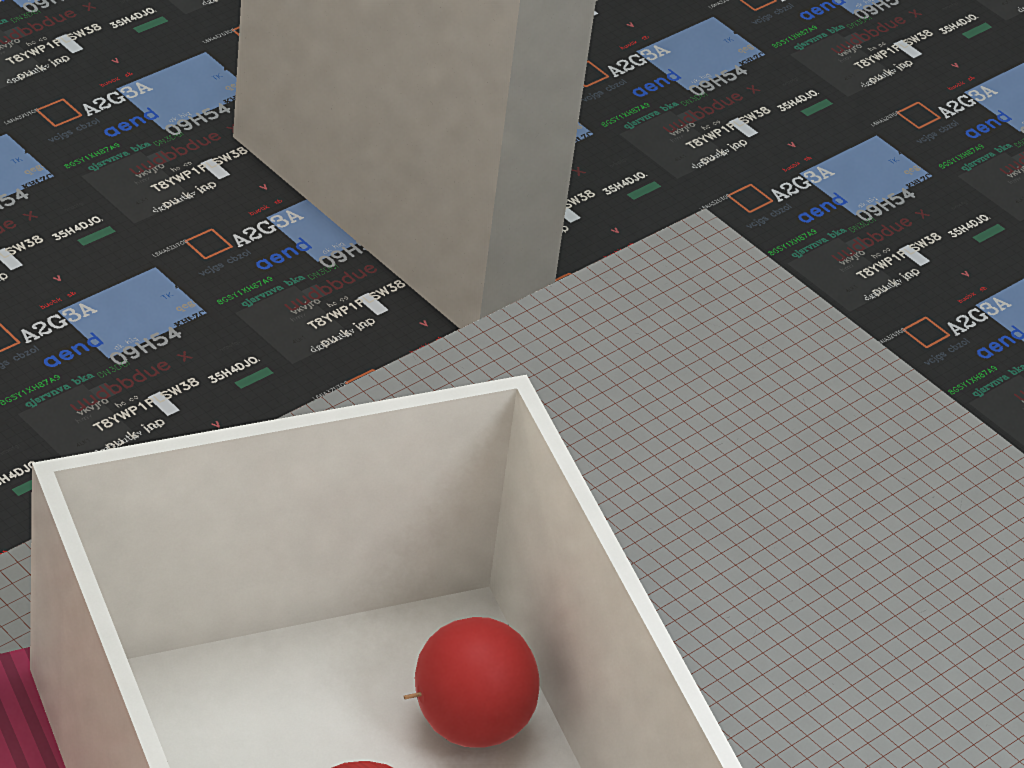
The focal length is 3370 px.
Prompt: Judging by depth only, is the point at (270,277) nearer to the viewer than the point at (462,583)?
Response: no

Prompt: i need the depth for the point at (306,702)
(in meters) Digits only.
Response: 2.01

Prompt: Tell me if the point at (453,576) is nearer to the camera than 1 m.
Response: no

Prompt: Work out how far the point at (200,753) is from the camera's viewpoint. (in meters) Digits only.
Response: 1.97

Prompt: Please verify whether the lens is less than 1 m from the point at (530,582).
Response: no

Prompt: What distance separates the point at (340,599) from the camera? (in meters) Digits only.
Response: 2.05

